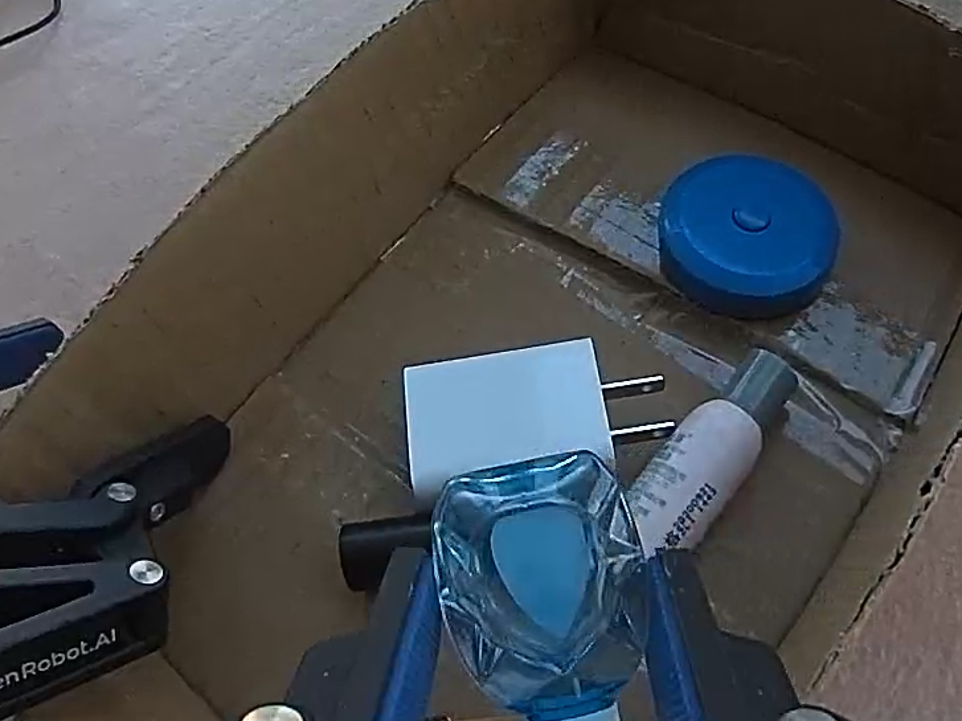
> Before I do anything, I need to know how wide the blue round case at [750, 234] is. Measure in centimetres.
4.9cm.
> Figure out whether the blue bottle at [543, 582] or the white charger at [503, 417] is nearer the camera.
The blue bottle.
